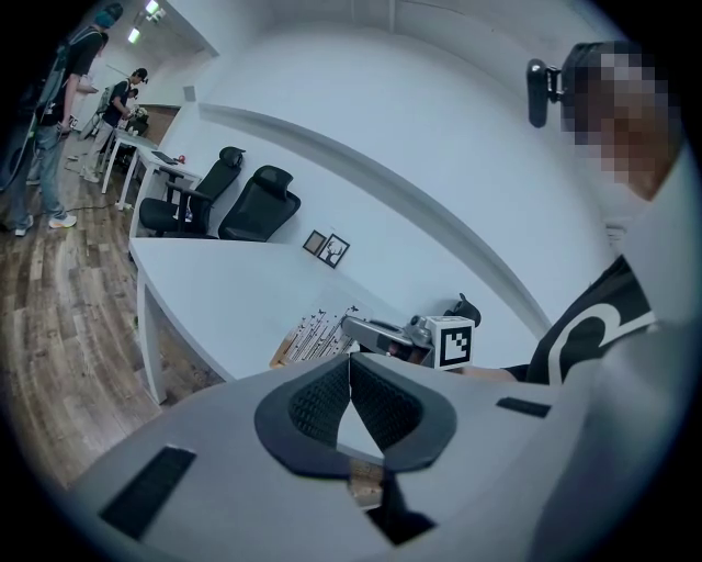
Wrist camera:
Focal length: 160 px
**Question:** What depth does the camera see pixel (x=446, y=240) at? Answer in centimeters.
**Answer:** 103.6 cm.

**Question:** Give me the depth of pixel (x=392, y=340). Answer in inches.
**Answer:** 8.2 in.

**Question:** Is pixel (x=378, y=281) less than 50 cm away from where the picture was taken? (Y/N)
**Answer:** N.

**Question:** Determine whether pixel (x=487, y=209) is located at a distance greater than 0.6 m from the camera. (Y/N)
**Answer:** Y.

